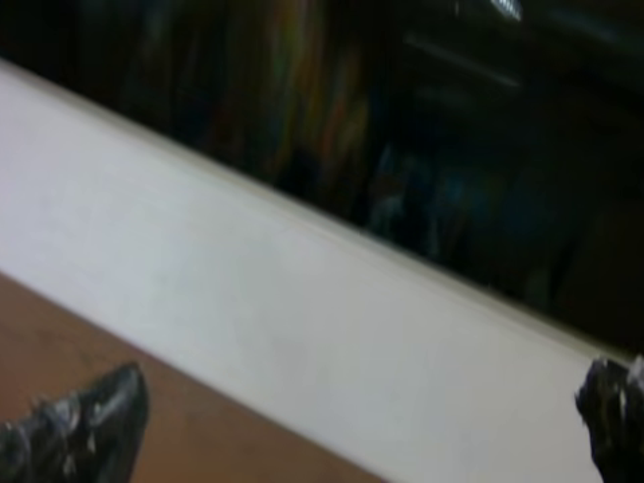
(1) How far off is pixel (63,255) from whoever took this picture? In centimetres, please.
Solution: 88.7
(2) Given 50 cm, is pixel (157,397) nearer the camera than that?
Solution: No.
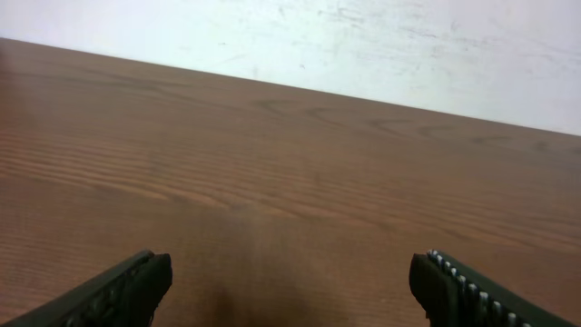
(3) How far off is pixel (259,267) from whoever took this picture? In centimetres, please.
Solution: 25.7
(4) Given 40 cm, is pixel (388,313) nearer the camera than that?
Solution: Yes.
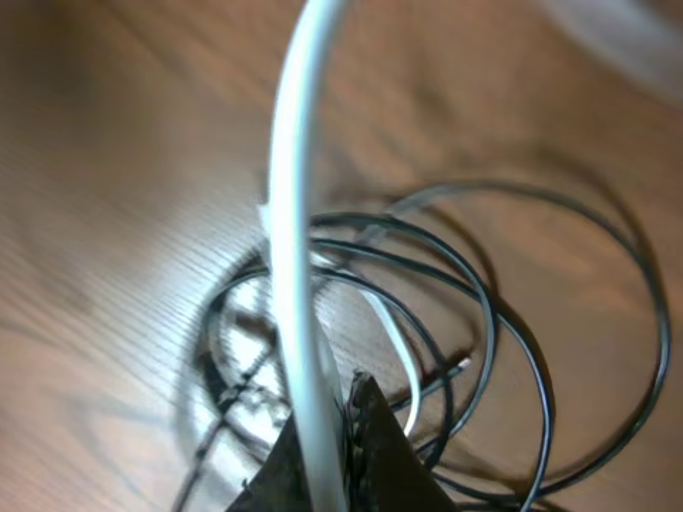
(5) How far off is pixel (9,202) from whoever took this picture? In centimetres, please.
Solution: 26.8
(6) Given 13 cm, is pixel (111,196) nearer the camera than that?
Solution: No.
